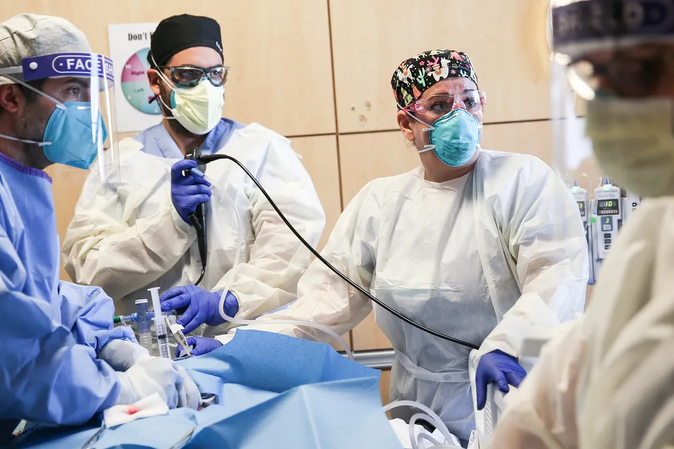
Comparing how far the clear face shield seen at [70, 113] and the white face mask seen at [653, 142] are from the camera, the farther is the clear face shield.
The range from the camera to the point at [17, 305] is 148 cm.
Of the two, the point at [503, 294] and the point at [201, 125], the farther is the point at [201, 125].
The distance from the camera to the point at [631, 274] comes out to 114 cm.
